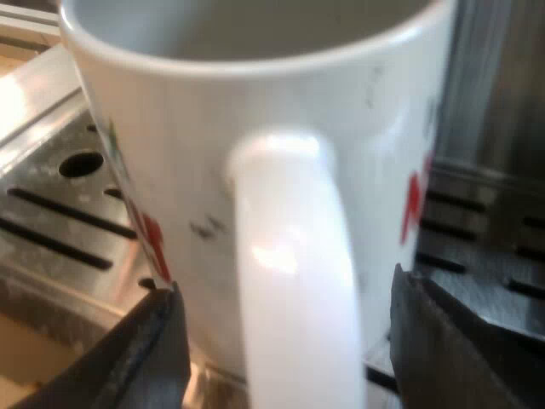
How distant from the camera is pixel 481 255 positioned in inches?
6.91

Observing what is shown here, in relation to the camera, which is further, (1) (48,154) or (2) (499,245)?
(1) (48,154)

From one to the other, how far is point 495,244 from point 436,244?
0.020m

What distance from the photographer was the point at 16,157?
230 millimetres

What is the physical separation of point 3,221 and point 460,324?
6.79 inches

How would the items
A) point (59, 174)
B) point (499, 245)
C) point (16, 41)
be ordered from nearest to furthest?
point (499, 245), point (59, 174), point (16, 41)

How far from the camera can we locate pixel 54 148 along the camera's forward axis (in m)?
0.233

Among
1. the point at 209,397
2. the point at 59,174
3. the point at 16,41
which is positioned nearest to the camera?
the point at 209,397

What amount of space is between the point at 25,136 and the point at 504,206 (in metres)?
0.209

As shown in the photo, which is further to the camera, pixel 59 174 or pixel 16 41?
pixel 16 41

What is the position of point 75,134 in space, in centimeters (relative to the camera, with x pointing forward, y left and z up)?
(24.0, 9.4, 3.7)

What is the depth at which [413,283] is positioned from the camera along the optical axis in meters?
0.107

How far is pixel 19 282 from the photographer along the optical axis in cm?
17.6

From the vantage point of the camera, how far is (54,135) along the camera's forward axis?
0.242m

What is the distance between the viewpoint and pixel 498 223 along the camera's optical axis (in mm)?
186

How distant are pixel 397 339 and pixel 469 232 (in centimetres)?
8.1

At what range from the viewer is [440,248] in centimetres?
17.8

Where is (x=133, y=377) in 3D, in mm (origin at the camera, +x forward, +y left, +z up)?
(92, 26, -29)

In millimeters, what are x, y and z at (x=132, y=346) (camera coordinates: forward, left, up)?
(97, 27, -25)

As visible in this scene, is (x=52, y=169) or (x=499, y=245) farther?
(x=52, y=169)

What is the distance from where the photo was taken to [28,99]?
27.0 centimetres

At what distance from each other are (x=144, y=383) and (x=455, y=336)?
0.056 m

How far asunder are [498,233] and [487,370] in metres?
0.111
